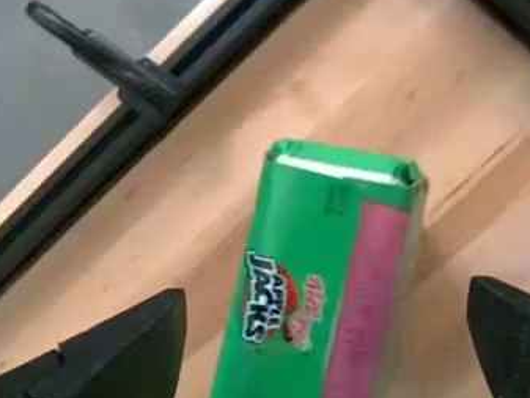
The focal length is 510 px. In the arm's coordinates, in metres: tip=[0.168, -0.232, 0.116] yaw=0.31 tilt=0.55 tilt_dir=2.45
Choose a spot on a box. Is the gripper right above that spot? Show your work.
Box: pixel (324, 313)
Spot straight below the gripper: (344, 292)
Gap right in the picture ≈ -0.005 m
Gap up in the picture ≈ -0.005 m
Picture right, in the arm's axes = (cos(yaw), sin(yaw)) = (cos(0.31), sin(0.31)) = (0.952, 0.305)
Picture up, in the arm's axes = (-sin(yaw), cos(yaw)) = (-0.305, 0.952)
Move = gap right × picture right + gap up × picture up = -0.005 × (0.952, 0.305) + (-0.005) × (-0.305, 0.952) = (-0.003, -0.006) m
Goal = tip + move = (0.168, -0.232) + (-0.003, -0.006) = (0.165, -0.238) m
Distance to move = √((-0.003)² + (-0.006)²) = 0.007 m
Lined up (within 0.02 m)? 0.007 < 0.02, so yes
